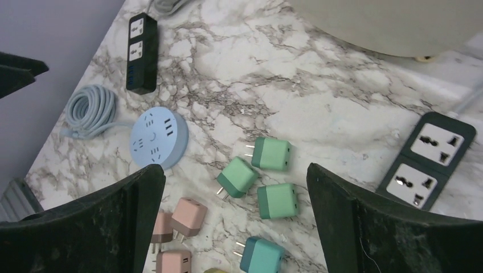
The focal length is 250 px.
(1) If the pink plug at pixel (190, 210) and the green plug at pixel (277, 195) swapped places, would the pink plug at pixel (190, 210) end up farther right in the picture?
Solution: yes
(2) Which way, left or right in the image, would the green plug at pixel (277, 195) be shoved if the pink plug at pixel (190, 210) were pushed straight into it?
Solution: right
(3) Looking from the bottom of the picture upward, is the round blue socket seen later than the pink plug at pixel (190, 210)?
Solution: yes
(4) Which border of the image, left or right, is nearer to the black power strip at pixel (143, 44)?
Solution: left
